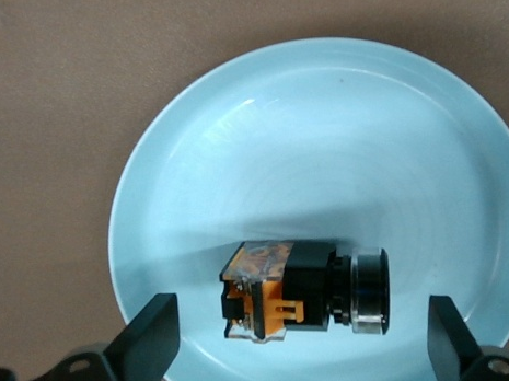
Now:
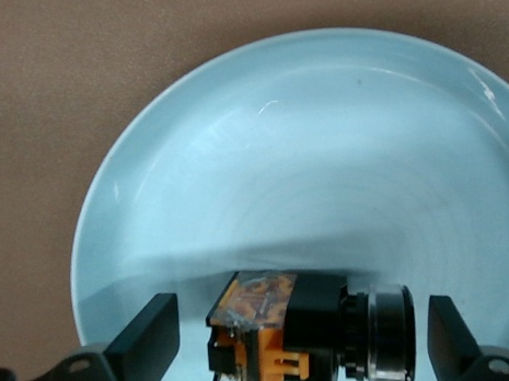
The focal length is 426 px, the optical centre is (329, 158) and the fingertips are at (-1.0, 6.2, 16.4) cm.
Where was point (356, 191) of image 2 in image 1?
[342, 172]
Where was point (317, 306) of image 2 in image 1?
[310, 264]
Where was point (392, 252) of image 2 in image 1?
[373, 223]
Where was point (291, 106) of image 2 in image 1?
[286, 102]
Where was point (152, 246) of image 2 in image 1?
[173, 222]
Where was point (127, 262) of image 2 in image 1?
[153, 235]
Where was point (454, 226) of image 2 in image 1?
[426, 201]
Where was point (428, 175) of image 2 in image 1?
[403, 159]
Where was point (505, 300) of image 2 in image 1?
[470, 264]
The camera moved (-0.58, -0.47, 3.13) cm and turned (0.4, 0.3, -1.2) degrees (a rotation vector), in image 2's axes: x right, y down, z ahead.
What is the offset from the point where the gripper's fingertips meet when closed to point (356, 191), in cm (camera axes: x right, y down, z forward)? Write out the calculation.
Same point in image 1: (342, 172)
Lens distortion: small
Corrected for the turn = (342, 172) rotated by (-0.4, -0.3, 1.2) degrees = (339, 175)
Disparity in x = 339 - 356 = -17 px
Pixels from centre = 339 - 329 = 10 px
Depth = (focal length × move right - pixels from centre × move ahead) / disparity = (426 × (-0.58) - 10 × 3.13) / (-17) = (-247.08 - 31.3) / (-17) = -278.38 / (-17) = 16.4 cm
Right of the camera = (x - centre x) × depth / focal length = (356 - 329) × 16.4 / 426 = 1.0 cm
Down from the camera = (y - centre y) × depth / focal length = (191 - 158) × 16.4 / 426 = 1.3 cm
Offset = (right, down, depth) - fingertips = (1.0, 1.3, 16.4) - (-1.0, 6.2, 16.4) = (2.0, -4.9, 0.0) cm
Between the fingers? no
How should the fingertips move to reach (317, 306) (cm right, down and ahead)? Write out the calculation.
Same point in image 1: (310, 264)
Lens distortion: small
Corrected for the turn = (310, 264) rotated by (-0.4, -0.3, 1.2) degrees = (305, 267)
Disparity in y = 267 - 306 = -39 px
Pixels from centre = 267 - 158 = 109 px
Depth = (focal length × move down - pixels from centre × move ahead) / disparity = (426 × (-0.47) - 109 × 3.13) / (-39) = (-200.22 - 341.17) / (-39) = -541.39 / (-39) = 13.9 cm
Right of the camera = (x - centre x) × depth / focal length = (317 - 329) × 13.9 / 426 = -0.4 cm
Down from the camera = (y - centre y) × depth / focal length = (306 - 158) × 13.9 / 426 = 4.8 cm
Offset = (right, down, depth) - fingertips = (-0.4, 4.8, 13.9) - (-1.0, 6.2, 16.4) = (0.6, -1.4, -2.5) cm
Between the fingers? maybe
